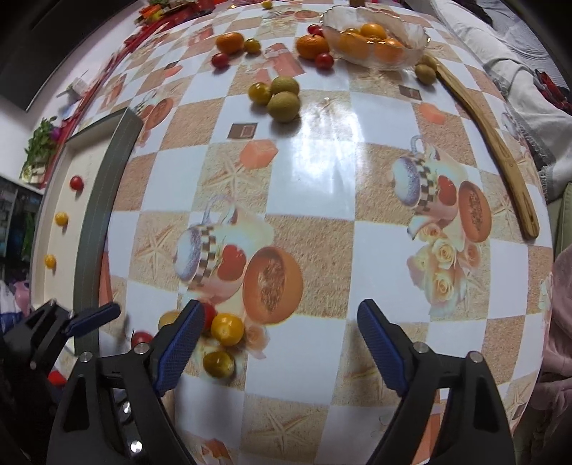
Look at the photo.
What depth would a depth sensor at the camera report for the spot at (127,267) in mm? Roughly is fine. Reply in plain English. It's roughly 172 millimetres from the lens.
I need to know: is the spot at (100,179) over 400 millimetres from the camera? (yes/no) No
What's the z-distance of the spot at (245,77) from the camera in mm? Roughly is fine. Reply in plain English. About 192 millimetres.
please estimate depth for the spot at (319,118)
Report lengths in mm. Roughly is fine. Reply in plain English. About 165 millimetres from the camera.
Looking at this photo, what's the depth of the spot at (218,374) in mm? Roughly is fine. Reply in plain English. I'd say 124 millimetres.
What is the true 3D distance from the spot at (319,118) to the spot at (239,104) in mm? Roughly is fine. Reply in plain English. 82 millimetres
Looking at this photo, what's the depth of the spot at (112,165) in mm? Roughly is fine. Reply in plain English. It's about 178 millimetres away.
